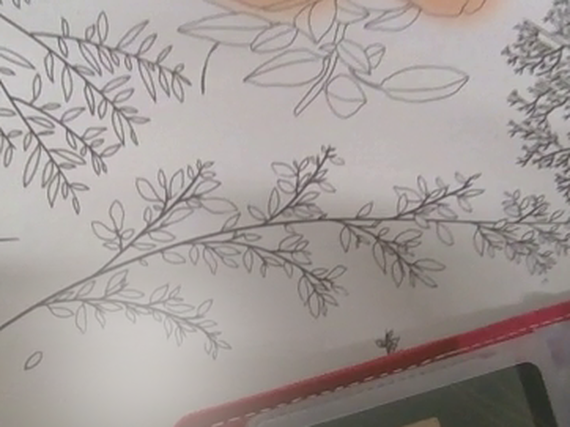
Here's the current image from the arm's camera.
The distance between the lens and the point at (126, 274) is 11.6 cm.
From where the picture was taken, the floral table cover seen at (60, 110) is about 12.1 cm away.
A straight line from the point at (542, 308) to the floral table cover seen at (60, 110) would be 10.8 cm long.
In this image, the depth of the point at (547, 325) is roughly 12.6 cm.
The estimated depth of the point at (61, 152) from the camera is 12.0 cm.
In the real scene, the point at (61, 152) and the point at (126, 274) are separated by 2.8 cm, point to point.
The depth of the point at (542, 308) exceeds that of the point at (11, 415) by 2.6 cm.
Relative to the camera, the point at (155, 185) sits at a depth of 12.2 cm.
